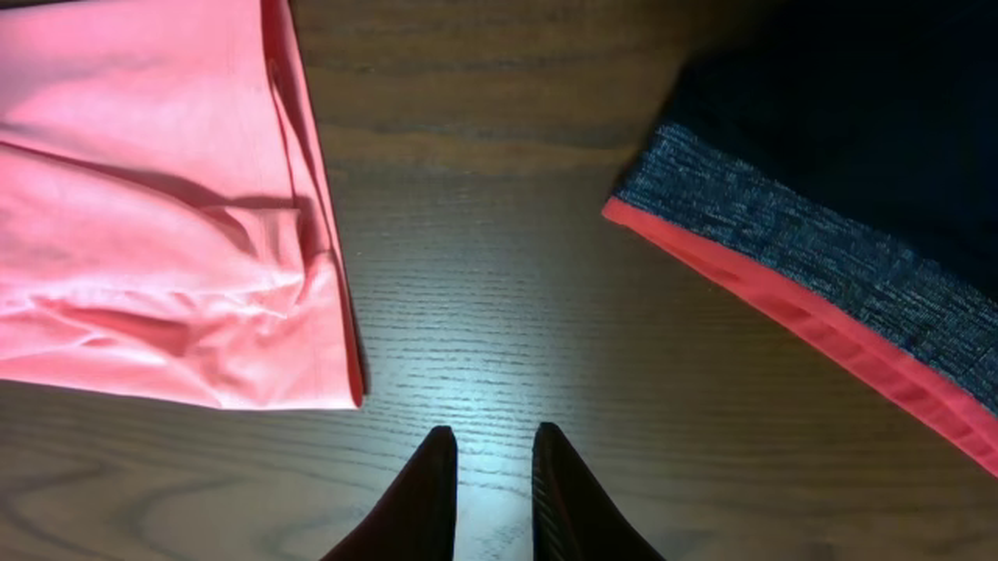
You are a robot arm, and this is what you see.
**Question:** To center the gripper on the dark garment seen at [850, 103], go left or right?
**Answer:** right

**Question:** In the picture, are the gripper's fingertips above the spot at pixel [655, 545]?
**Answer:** yes

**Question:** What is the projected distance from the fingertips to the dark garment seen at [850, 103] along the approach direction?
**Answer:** 11.6 cm

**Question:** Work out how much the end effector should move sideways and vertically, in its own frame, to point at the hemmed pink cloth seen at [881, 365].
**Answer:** right: 16.9 cm, down: 5.5 cm

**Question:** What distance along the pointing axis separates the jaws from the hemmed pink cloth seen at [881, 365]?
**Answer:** 11.3 cm

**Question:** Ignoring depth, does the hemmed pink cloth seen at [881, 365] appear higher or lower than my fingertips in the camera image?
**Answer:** higher

